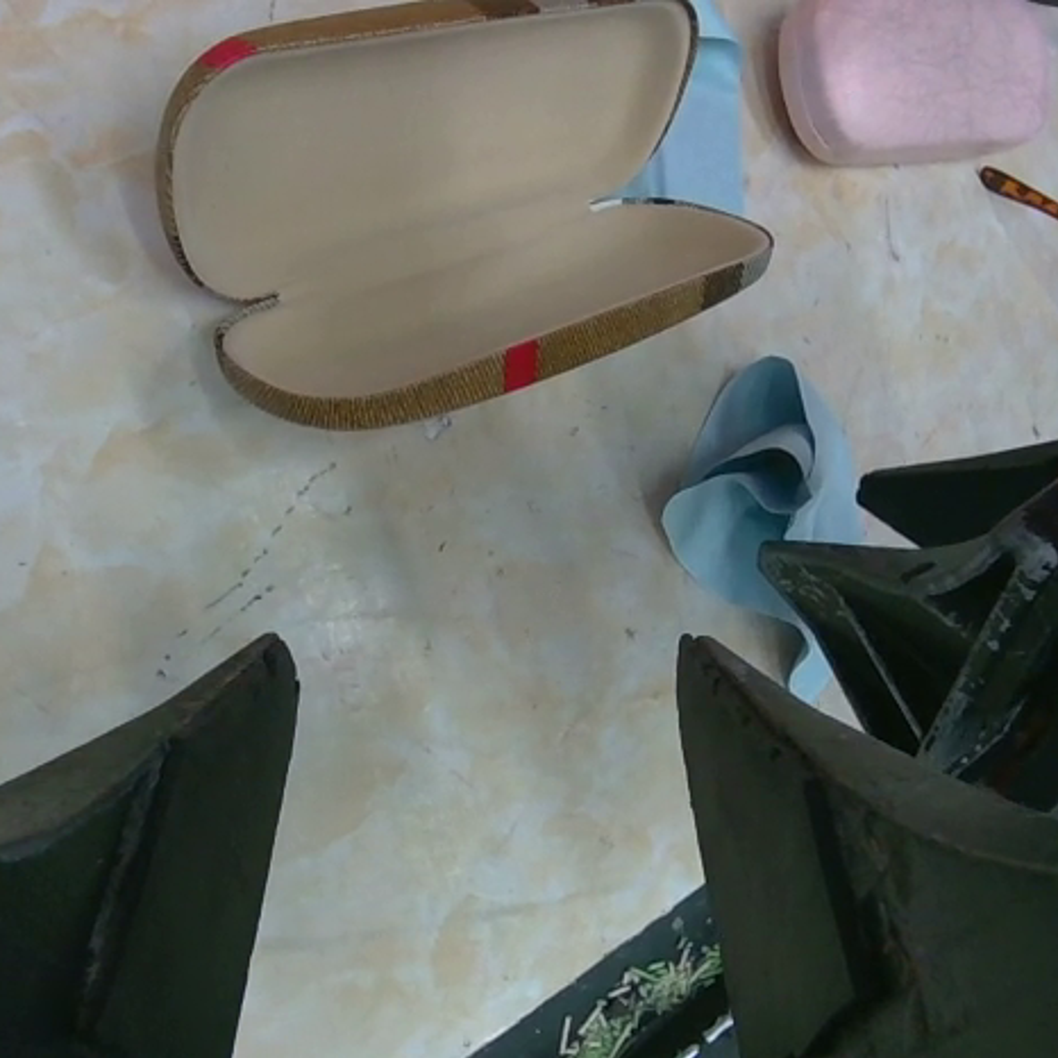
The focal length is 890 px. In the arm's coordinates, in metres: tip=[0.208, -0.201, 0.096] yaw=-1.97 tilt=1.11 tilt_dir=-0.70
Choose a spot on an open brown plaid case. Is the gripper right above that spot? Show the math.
Open brown plaid case: pixel (423, 194)
Going straight down, the gripper lands at: (319, 669)
Error right in the picture ≈ 0.021 m
Error up in the picture ≈ 0.127 m
Picture right, in the arm's axes = (cos(yaw), sin(yaw)) = (cos(-1.97), sin(-1.97)) = (-0.389, -0.921)
Picture up, in the arm's axes = (-sin(yaw), cos(yaw)) = (0.921, -0.389)
Move = error right · picture right + error up · picture up = 0.021 · (-0.389, -0.921) + 0.127 · (0.921, -0.389) = (0.109, -0.069) m
Goal = tip + move = (0.208, -0.201) + (0.109, -0.069) = (0.317, -0.270) m
Length of the move = √(0.109² + (-0.069)²) = 0.129 m
Lined up (within 0.02 m)? 0.129 ≥ 0.02, so no
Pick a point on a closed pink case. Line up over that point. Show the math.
Closed pink case: pixel (913, 76)
Going straight down, the gripper lands at: (319, 669)
Error right in the picture ≈ 0.204 m
Error up in the picture ≈ 0.212 m
Picture right, in the arm's axes = (cos(yaw), sin(yaw)) = (cos(-1.97), sin(-1.97)) = (-0.389, -0.921)
Picture up, in the arm's axes = (-sin(yaw), cos(yaw)) = (0.921, -0.389)
Move = error right · picture right + error up · picture up = 0.204 · (-0.389, -0.921) + 0.212 · (0.921, -0.389) = (0.116, -0.270) m
Goal = tip + move = (0.208, -0.201) + (0.116, -0.270) = (0.324, -0.471) m
Length of the move = √(0.116² + (-0.270)²) = 0.294 m
Already lined up (within 0.02 m)? 0.294 ≥ 0.02, so no
